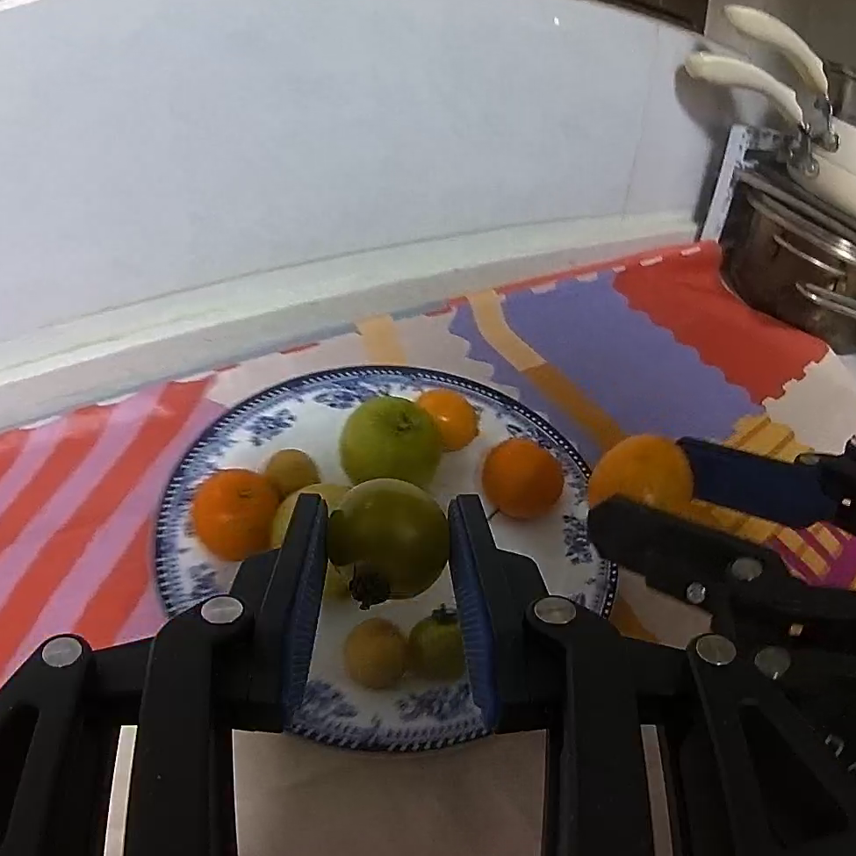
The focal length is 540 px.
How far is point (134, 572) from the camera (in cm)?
22.1
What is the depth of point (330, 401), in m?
0.31
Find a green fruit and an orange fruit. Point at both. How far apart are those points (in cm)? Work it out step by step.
Green fruit: at (391, 435), depth ≈ 24.3 cm
Orange fruit: at (522, 479), depth ≈ 24.1 cm
Difference across the image ≈ 6.4 cm
Depth difference = 24.3 − 24.1 = 0.2 cm
Total distance = √(difference across the image² + depth difference²) = √(6.4² + 0.2²) = 6.4 cm
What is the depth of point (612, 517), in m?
0.12
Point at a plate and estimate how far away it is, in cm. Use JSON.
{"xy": [303, 412], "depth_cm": 30.1}
